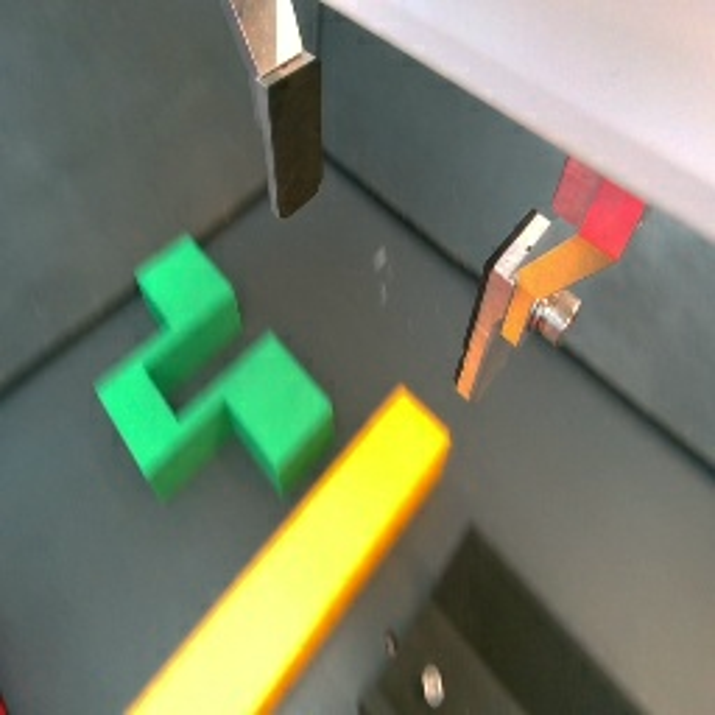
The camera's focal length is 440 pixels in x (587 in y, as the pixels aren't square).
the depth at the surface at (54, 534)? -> It's 0.259 metres away.
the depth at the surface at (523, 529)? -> It's 0.265 metres away.
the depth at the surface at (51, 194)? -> It's 0.301 metres away.
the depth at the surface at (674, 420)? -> It's 0.289 metres away.
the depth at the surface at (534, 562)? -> It's 0.255 metres away.
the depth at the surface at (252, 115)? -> It's 0.389 metres away.
